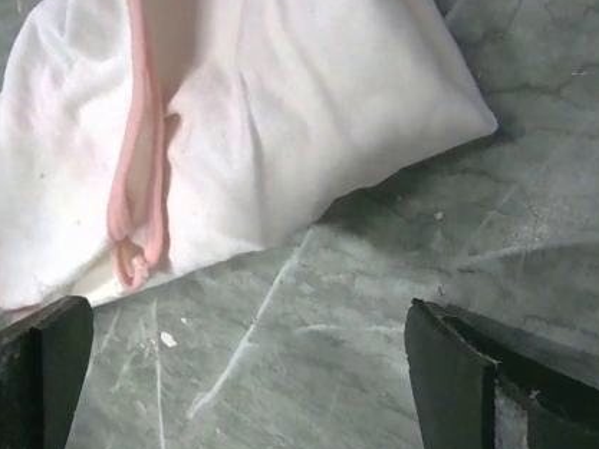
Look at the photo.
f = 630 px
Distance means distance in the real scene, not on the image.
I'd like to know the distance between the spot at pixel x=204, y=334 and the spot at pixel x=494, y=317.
10.5 centimetres
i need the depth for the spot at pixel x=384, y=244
15.6 centimetres
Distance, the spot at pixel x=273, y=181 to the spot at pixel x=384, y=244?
3.2 centimetres
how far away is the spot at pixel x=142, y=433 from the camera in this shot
26.3 centimetres
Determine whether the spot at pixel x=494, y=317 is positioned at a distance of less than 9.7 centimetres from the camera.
nope
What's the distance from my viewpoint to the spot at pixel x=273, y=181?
14.7 centimetres
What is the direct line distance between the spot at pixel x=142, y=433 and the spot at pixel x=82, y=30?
17.0 centimetres
